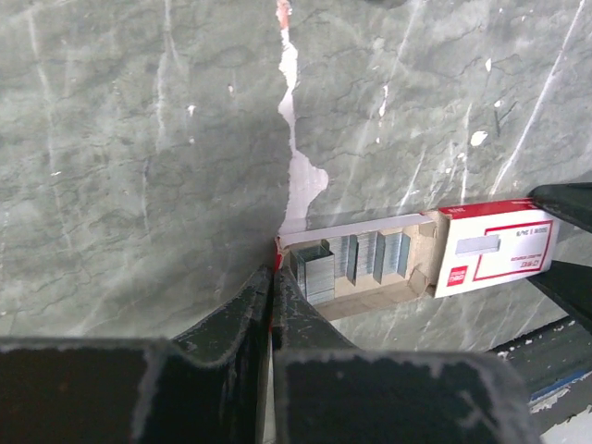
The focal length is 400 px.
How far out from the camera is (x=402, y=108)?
0.15m

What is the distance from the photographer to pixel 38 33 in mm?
96

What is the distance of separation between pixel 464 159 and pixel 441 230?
3.2cm

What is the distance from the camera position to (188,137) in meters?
0.12

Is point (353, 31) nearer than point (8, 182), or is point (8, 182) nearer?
point (8, 182)

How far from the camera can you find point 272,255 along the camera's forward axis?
150 mm

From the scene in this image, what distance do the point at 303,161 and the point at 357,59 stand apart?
0.124 ft

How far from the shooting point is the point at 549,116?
0.18m

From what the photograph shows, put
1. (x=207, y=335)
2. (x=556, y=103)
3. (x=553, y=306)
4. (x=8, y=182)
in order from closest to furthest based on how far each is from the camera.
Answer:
(x=207, y=335) → (x=8, y=182) → (x=556, y=103) → (x=553, y=306)

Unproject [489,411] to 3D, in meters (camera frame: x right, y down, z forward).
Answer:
(0.015, 0.015, 0.031)

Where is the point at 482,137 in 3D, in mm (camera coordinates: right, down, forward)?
(79, -36, 169)

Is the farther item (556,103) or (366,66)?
(556,103)

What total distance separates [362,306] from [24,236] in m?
0.12

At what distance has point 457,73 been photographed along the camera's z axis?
15.1cm

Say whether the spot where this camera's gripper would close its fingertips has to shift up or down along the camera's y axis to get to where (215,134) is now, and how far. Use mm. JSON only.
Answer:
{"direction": "up", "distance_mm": 45}

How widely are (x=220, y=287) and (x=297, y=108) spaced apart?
0.07 meters

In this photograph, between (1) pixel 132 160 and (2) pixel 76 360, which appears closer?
(2) pixel 76 360

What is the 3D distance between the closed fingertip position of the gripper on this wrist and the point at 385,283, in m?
0.05

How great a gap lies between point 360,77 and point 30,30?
0.312ft

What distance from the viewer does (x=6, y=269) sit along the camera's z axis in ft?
0.38

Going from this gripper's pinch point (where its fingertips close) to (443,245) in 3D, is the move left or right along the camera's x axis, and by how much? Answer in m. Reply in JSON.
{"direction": "right", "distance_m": 0.071}

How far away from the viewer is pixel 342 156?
0.14 meters

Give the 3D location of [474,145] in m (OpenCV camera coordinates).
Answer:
(0.075, -0.032, 0.169)

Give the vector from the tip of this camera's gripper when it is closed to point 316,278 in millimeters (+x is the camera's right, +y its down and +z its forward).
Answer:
(16, 4, 5)

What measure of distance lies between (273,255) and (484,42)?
0.11 m

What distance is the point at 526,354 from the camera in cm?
26.0

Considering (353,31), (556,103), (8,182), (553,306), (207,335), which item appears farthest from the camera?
(553,306)
